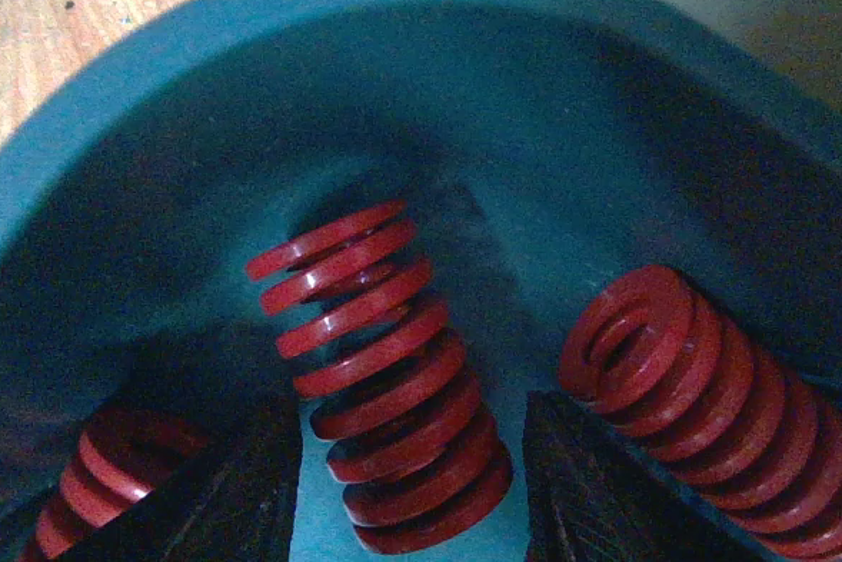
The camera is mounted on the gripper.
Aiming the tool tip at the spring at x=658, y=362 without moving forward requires 4.0 centimetres right and 1.3 centimetres up.
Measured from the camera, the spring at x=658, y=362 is 9.0 centimetres away.
